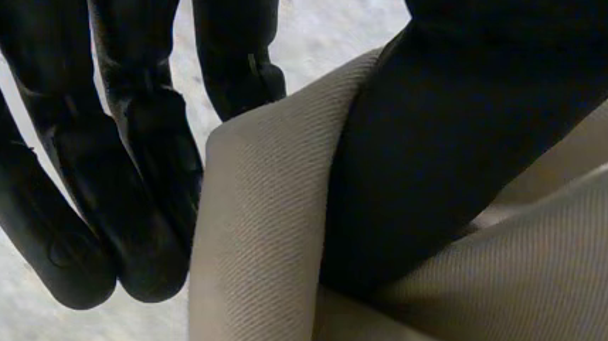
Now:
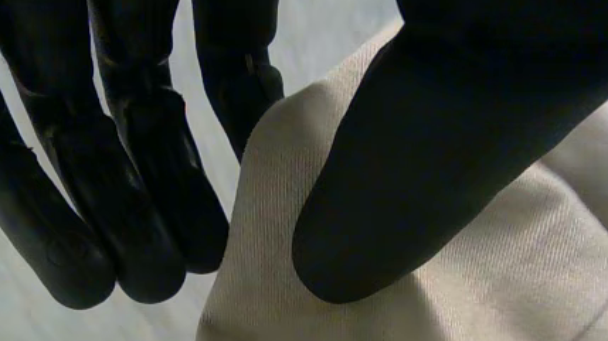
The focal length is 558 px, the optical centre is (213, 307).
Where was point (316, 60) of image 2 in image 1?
out of view
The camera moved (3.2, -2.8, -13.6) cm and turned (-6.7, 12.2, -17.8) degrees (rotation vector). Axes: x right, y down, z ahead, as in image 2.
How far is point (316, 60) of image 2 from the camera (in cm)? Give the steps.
In image 1: out of view, so can't triangulate
Depth by eye ≈ 74.6 cm
